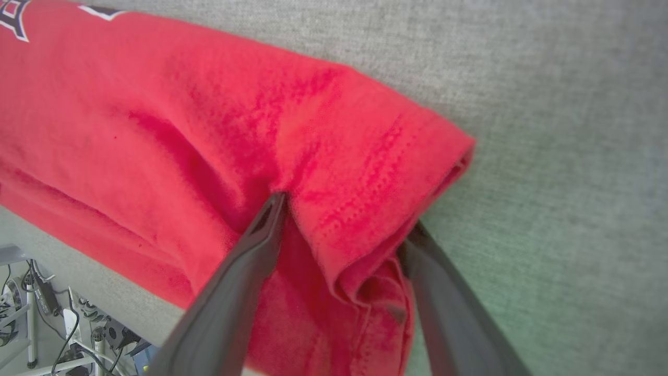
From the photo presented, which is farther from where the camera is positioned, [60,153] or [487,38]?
[60,153]

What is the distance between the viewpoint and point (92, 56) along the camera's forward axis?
0.388 ft

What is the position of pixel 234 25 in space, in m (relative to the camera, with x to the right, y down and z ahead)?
(-0.039, -0.064, 0.101)

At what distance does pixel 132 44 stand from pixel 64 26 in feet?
0.195

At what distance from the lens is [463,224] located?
0.284ft

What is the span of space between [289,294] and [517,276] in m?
0.083

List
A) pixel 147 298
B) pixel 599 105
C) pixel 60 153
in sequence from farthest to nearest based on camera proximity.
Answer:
pixel 147 298 → pixel 60 153 → pixel 599 105

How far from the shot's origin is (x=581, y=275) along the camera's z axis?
78 millimetres

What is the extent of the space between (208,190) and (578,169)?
13.4cm

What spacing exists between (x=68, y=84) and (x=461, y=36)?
7.35 inches

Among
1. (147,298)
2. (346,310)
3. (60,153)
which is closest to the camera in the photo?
(346,310)

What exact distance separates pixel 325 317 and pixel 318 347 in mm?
11

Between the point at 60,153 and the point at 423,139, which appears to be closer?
the point at 423,139

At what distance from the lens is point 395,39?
0.084 metres

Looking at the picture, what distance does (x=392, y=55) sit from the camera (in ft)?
0.278

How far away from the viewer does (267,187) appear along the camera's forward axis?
0.104 metres

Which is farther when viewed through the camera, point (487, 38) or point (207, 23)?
point (207, 23)

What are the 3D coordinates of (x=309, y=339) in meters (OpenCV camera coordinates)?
(-0.009, 0.063, 0.103)

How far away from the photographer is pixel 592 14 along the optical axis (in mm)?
67

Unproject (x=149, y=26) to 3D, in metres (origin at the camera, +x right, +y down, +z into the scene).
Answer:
(-0.078, -0.068, 0.107)

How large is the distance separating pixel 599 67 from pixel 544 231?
2.00 inches

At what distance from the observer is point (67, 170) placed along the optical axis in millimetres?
132

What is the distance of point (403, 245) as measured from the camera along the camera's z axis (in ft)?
0.279
